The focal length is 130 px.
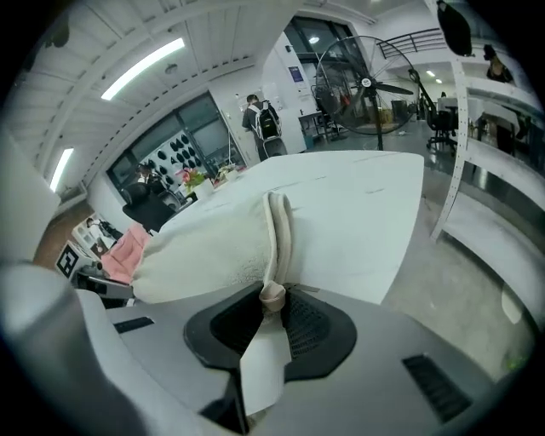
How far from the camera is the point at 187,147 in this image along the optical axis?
8.480 feet

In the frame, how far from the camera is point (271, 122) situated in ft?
5.564

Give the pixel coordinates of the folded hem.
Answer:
(276, 246)

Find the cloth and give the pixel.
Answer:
(204,252)

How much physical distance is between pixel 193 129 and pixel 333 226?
12.356 feet

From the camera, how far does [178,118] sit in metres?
2.190

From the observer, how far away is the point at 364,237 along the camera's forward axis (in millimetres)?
121

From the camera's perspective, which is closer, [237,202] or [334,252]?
[334,252]

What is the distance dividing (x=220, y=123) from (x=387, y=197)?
367.3 cm

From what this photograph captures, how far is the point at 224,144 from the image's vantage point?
111.03 inches

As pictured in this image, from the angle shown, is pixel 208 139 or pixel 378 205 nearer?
pixel 378 205

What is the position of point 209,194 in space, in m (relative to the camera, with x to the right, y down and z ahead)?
(-0.289, -0.117, 0.540)

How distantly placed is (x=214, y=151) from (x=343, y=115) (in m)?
3.015

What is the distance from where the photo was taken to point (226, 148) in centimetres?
287.4

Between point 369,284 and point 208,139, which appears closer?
point 369,284

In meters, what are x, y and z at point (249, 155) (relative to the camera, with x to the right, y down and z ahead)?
(-0.510, -1.376, 2.523)

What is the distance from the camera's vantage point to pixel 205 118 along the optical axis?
7.949ft

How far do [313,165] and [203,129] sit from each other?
3.501 meters

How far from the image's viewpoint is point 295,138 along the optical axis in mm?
2567
